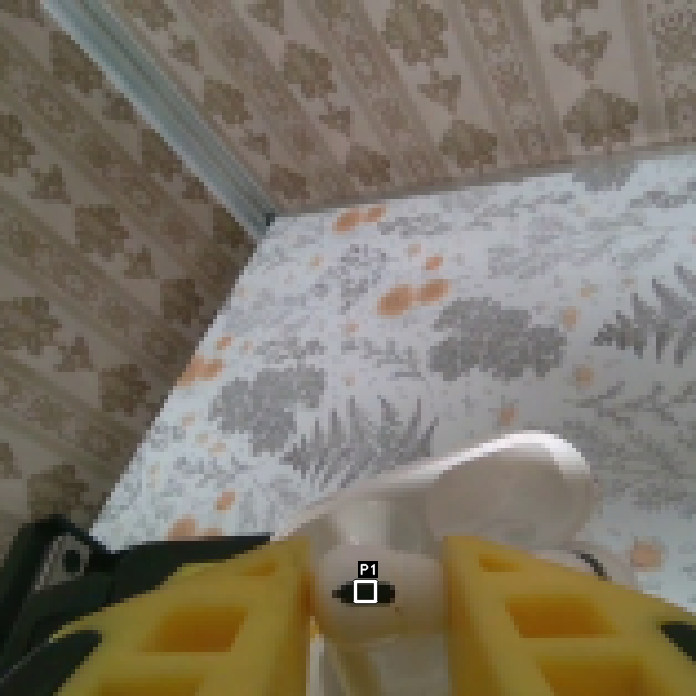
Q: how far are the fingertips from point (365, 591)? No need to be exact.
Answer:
12 mm
